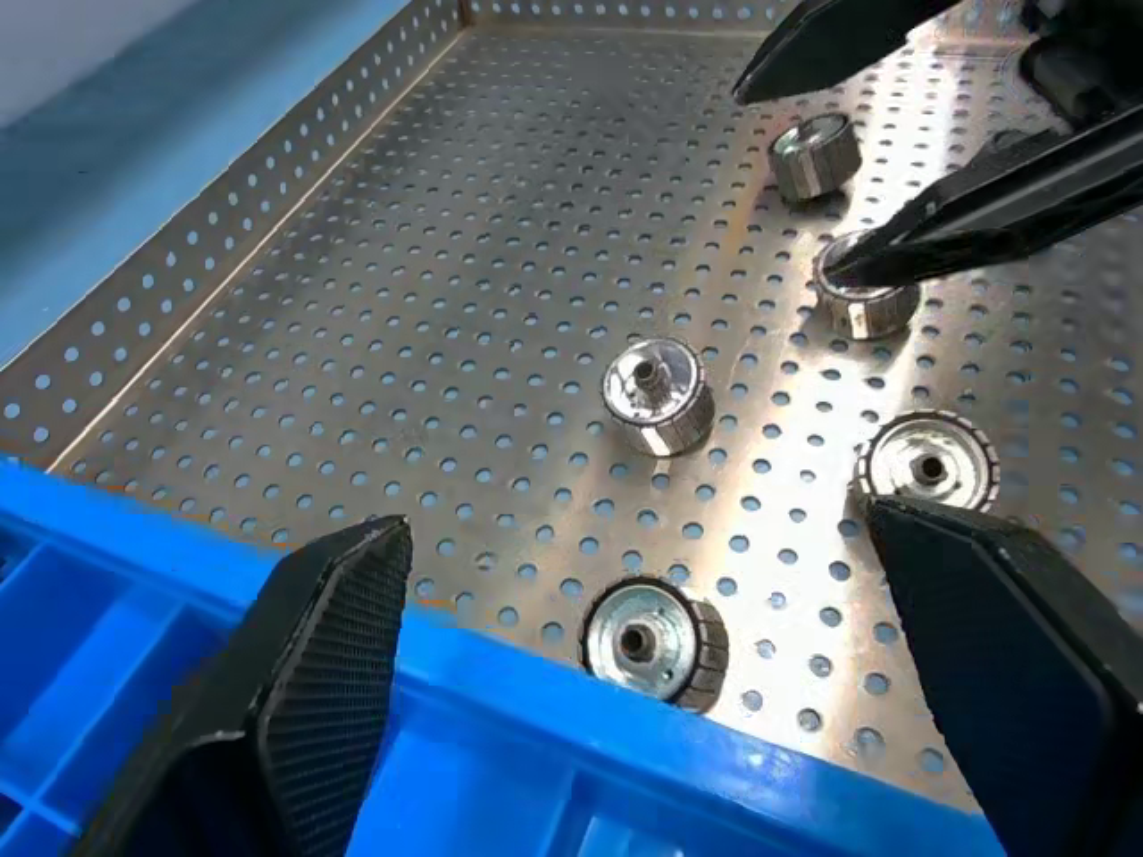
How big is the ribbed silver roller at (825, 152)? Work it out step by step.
True size ≈ 4.3 cm
Endpoints: (772, 172), (856, 142)
Size in the image = √((856 - 772)² + (172 - 142)²) = 89 px
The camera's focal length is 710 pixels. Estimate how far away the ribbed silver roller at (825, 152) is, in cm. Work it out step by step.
Distance = focal length · true size / size in the image = 710 · 4.3 / 89 = 34.3 cm
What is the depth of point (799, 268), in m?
0.350
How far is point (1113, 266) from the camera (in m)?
0.318
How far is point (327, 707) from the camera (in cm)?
7.3
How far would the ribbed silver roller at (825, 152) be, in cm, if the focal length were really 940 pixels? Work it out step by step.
Distance = focal length · true size / size in the image = 940 · 4.3 / 89 = 45.4 cm
